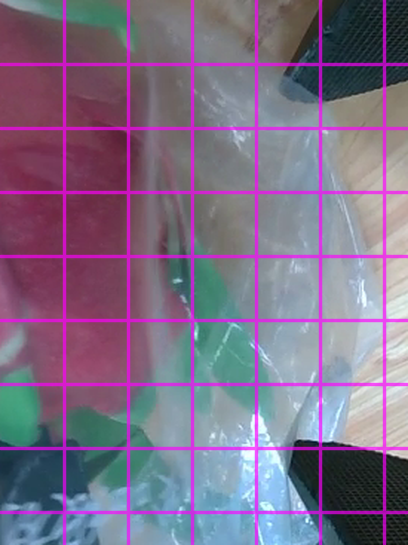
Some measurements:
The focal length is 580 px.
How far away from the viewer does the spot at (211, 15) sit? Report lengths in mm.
143 millimetres

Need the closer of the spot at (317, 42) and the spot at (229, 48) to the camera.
the spot at (317, 42)

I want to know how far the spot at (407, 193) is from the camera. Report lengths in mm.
174 millimetres

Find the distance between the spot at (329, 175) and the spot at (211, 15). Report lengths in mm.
56 millimetres

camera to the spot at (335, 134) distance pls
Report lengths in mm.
162 millimetres

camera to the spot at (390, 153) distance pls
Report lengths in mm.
165 millimetres

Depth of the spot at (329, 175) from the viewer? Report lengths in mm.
168 millimetres

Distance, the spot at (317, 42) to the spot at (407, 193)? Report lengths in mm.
75 millimetres

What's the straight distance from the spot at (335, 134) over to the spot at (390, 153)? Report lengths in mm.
18 millimetres

